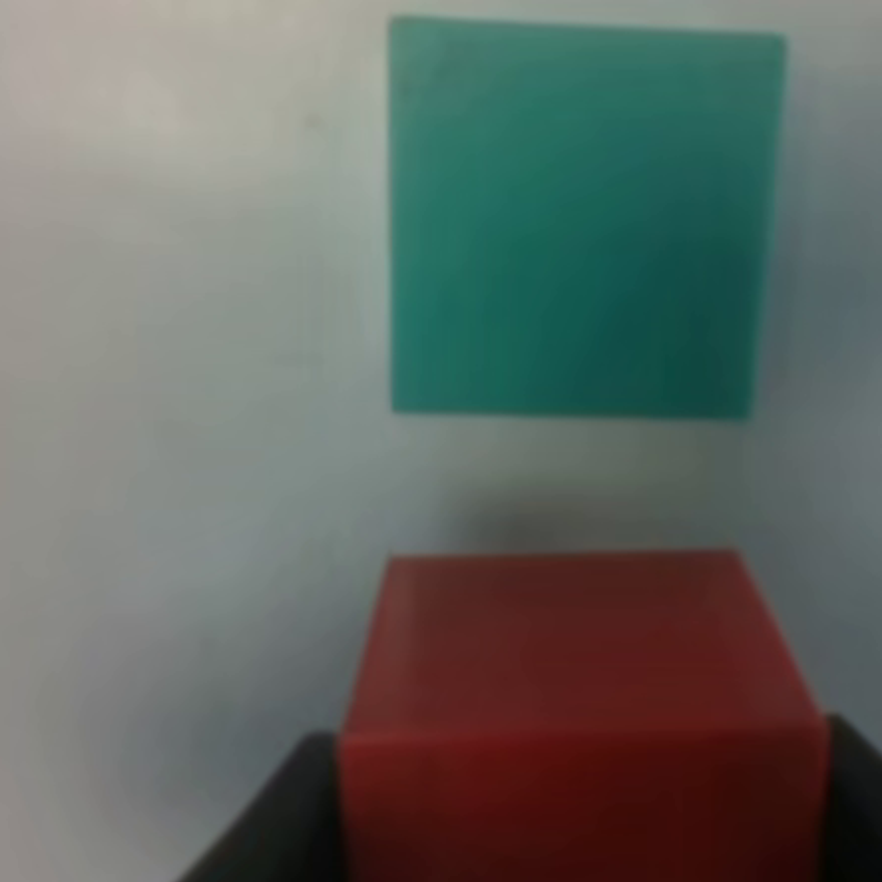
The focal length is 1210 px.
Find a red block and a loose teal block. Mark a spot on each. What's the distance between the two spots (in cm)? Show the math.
Red block: pixel (580, 717), depth ≈ 10.7 cm
Loose teal block: pixel (576, 214), depth ≈ 16.2 cm
Difference across the image ≈ 5.6 cm
Depth difference = 16.2 − 10.7 = 5.5 cm
Straight-line distance = √(difference across the image² + depth difference²) = √(5.6² + 5.5²) = 7.8 cm
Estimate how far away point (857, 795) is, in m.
0.105
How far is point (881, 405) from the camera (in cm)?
17.6
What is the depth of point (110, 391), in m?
0.163
